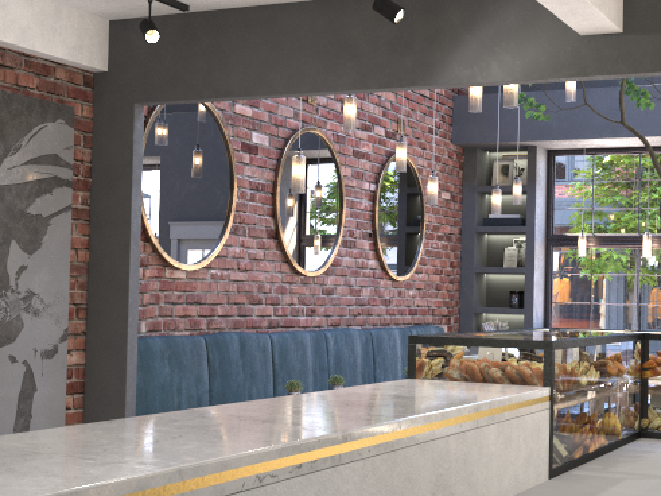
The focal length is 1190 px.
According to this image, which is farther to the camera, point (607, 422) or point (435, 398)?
point (607, 422)

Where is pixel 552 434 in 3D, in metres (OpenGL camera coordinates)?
(0.73, -0.61, -3.91)

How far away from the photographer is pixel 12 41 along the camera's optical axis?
626cm

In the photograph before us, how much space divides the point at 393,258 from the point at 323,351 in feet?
6.16

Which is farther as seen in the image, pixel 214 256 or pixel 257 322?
pixel 257 322

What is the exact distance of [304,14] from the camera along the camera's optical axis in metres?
6.43

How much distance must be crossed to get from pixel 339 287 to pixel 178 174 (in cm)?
261

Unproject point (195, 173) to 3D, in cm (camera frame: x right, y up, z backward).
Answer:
(-90, 50, -800)

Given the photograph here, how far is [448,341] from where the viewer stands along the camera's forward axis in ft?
13.3

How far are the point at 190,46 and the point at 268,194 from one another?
2338 mm

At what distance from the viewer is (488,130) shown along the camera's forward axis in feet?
40.0

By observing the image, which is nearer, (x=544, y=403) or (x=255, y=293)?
(x=544, y=403)

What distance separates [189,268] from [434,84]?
2.52m

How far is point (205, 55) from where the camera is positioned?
6.70 meters

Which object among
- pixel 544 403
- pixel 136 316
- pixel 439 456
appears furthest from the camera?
pixel 136 316

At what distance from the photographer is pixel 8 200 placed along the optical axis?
632cm

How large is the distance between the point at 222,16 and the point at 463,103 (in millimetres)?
6012

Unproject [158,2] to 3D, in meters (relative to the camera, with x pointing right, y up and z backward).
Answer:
(-0.94, 1.34, -6.53)

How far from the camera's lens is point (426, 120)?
11.7 meters

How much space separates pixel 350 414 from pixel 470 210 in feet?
32.4

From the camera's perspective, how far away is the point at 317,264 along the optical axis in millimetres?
9600

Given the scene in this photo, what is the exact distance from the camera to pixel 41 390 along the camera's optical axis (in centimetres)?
656

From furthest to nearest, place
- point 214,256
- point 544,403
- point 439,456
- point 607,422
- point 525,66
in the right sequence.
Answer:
point 214,256
point 525,66
point 607,422
point 544,403
point 439,456
